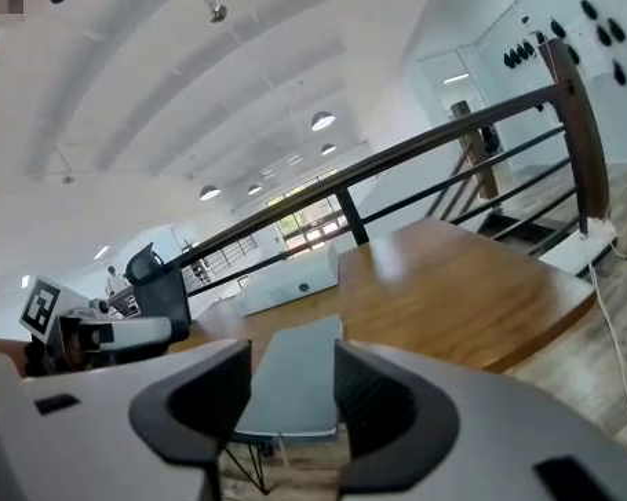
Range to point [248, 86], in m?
approx. 3.22 meters
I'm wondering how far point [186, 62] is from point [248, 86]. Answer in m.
approx. 1.37 meters
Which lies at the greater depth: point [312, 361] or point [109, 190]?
point [109, 190]
